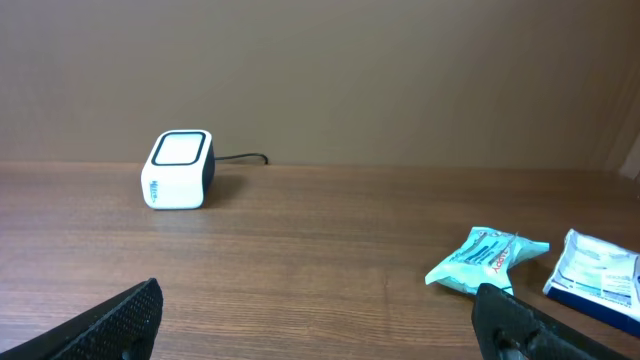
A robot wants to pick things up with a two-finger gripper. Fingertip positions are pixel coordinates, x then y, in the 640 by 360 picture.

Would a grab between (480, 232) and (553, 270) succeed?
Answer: No

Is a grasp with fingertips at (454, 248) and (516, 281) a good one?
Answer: Yes

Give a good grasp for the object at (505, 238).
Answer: [[451, 248], [517, 285]]

